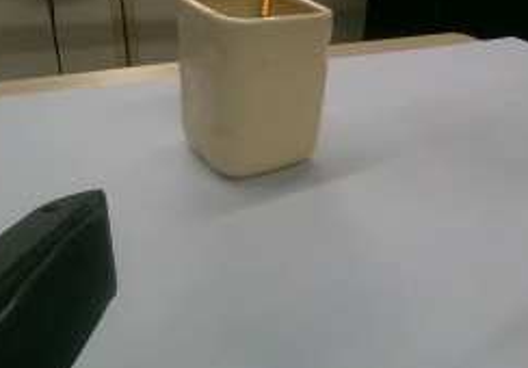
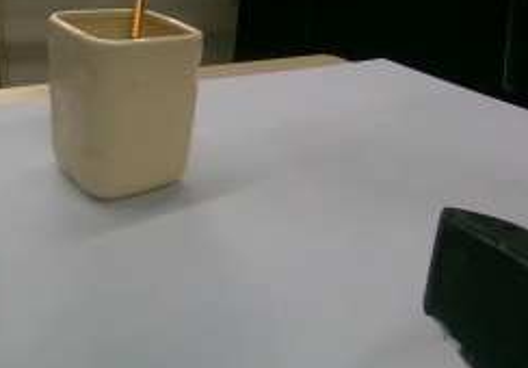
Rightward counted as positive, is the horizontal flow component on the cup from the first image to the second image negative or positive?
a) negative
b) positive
a
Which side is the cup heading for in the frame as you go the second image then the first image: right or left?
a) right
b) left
a
